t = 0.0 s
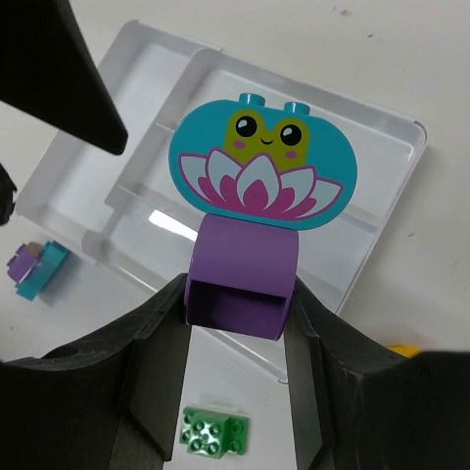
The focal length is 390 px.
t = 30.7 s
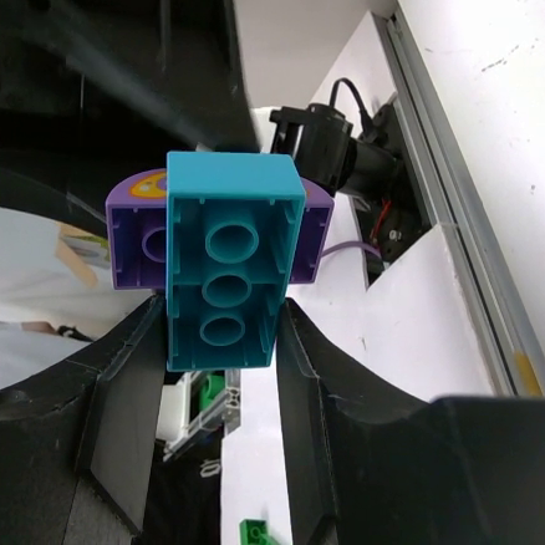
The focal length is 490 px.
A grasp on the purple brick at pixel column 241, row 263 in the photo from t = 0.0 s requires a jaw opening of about 3.1 centimetres.
